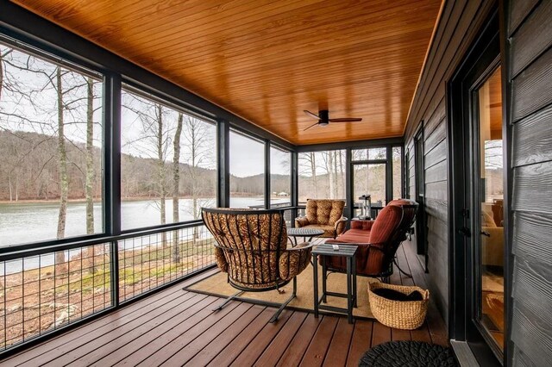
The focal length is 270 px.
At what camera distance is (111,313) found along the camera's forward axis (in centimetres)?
259

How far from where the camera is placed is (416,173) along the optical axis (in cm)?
425

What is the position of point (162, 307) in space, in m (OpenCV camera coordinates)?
(-1.15, 1.26, 2.72)

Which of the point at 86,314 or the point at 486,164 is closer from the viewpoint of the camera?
the point at 486,164

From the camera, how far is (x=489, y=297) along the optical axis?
1.62 metres

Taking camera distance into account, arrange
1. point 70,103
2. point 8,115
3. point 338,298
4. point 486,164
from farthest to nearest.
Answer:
1. point 338,298
2. point 70,103
3. point 8,115
4. point 486,164

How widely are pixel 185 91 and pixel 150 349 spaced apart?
303cm

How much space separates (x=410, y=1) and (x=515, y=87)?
1484 millimetres

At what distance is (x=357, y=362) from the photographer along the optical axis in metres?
1.81

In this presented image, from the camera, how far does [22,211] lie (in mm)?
2111

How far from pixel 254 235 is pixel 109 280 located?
1608 millimetres

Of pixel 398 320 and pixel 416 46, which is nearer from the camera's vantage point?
pixel 398 320

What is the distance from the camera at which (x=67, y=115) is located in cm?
243

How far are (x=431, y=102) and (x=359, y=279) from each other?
229 cm

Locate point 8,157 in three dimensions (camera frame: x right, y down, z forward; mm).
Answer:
(-2044, -201, 2043)

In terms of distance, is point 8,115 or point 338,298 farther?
point 338,298

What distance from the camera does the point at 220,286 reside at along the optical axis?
3.28 meters

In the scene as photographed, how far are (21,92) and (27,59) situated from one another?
29 centimetres

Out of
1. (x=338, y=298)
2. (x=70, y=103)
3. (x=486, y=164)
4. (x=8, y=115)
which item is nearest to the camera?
(x=486, y=164)

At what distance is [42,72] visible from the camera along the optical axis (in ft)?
7.48

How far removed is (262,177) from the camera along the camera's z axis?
19.9 feet

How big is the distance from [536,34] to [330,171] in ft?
22.5

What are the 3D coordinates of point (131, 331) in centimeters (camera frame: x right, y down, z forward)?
(-121, 124, 225)
